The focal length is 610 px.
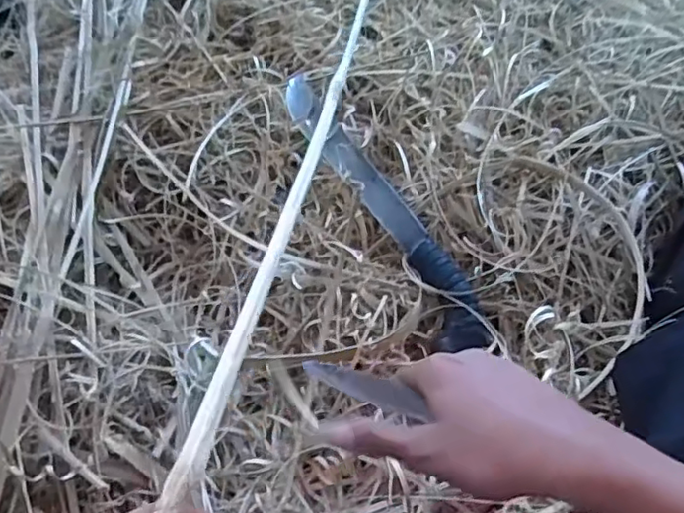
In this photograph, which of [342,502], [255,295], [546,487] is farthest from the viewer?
[342,502]

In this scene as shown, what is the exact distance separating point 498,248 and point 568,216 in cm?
8.3

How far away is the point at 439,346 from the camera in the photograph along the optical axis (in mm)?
573

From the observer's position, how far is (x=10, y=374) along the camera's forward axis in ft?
2.055

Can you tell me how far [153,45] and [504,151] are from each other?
1.507ft

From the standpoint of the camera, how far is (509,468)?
28.9 cm

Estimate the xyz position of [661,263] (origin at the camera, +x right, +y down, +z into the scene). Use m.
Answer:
(0.325, 0.008, 0.614)

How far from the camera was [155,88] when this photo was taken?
0.775 metres

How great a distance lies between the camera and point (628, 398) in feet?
1.669

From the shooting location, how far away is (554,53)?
69.6 cm

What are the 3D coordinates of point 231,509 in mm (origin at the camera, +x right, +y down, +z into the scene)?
(-102, 235, 568)

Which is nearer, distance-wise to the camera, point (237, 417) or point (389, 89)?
point (237, 417)

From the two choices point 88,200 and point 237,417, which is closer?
point 237,417

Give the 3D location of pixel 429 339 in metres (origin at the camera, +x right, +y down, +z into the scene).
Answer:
(0.085, 0.081, 0.589)

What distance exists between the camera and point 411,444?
0.321 m

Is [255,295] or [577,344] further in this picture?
[577,344]

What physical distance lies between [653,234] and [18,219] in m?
0.728

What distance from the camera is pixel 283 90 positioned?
732mm

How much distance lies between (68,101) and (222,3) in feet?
0.758

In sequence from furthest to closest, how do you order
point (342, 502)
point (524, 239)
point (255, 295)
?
point (524, 239) > point (342, 502) > point (255, 295)

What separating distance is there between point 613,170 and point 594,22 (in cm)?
18.7

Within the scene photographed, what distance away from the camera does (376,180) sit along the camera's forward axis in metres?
0.650

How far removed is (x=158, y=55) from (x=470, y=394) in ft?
2.115
